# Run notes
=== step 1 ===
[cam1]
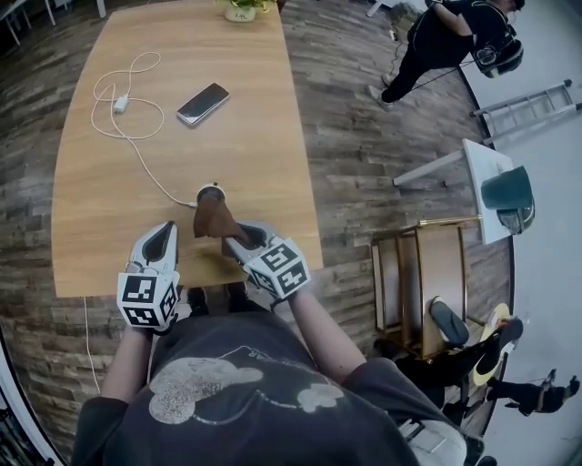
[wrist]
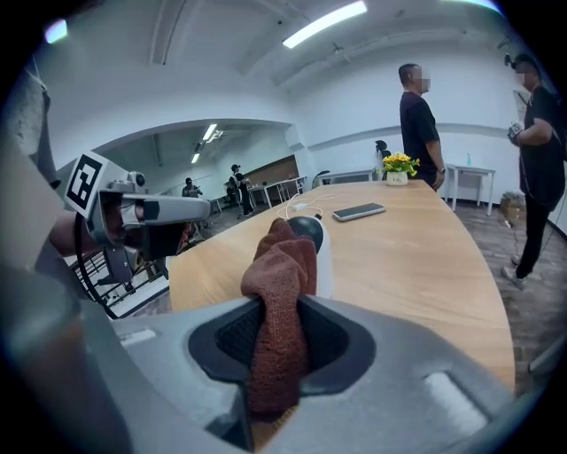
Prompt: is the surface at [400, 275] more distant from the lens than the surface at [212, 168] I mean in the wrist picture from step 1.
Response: No.

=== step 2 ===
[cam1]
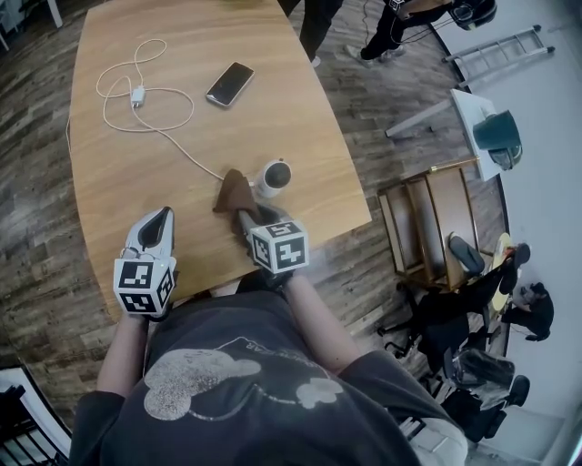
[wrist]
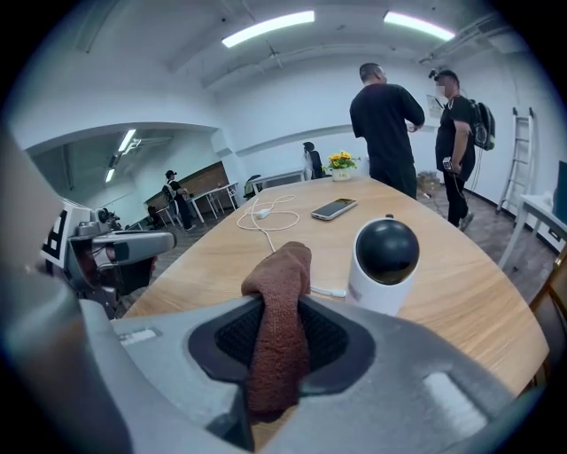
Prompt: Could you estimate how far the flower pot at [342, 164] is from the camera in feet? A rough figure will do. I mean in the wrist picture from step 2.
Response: Roughly 2 ft.

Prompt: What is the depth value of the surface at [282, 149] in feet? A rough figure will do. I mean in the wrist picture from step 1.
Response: Depth: 12 ft.

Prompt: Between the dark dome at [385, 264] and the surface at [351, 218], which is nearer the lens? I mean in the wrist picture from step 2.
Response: The dark dome at [385, 264].

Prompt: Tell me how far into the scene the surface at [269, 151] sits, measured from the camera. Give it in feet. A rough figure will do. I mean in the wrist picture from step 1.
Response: It's about 13 ft away.

